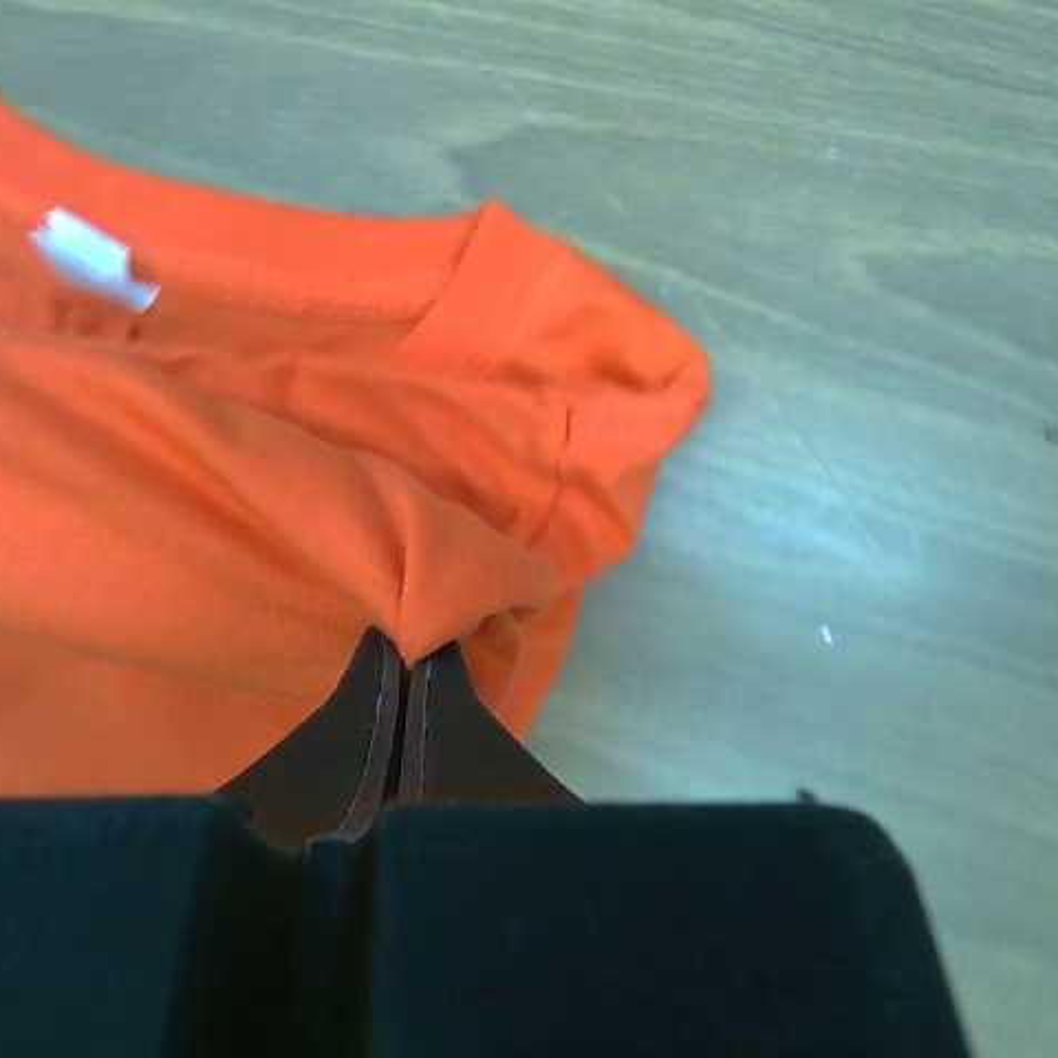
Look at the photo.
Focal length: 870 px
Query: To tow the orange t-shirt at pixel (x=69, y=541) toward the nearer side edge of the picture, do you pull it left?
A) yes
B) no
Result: A
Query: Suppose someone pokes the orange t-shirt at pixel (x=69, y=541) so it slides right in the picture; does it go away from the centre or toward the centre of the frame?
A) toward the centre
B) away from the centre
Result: A
